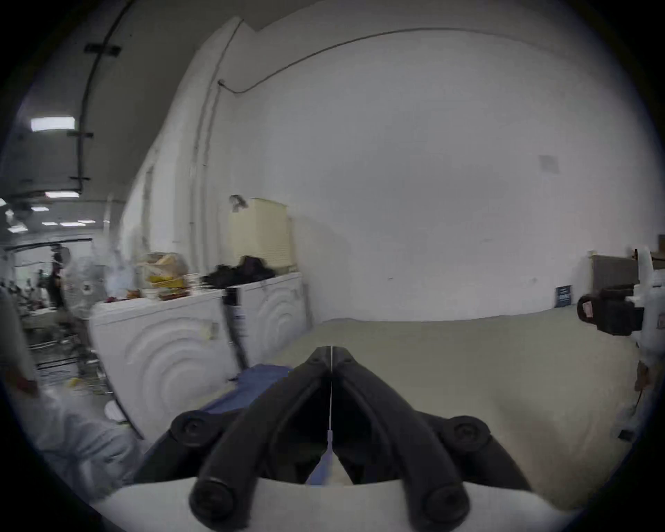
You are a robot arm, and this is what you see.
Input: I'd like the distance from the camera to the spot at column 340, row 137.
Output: Close to 125.7 cm.
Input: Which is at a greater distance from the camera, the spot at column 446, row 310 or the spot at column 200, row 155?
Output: The more distant is the spot at column 200, row 155.
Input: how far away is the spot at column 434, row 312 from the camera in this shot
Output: 109.7 cm from the camera.
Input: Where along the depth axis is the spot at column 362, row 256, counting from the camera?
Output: Close to 127.9 cm.
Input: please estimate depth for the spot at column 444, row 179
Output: 99.9 cm.
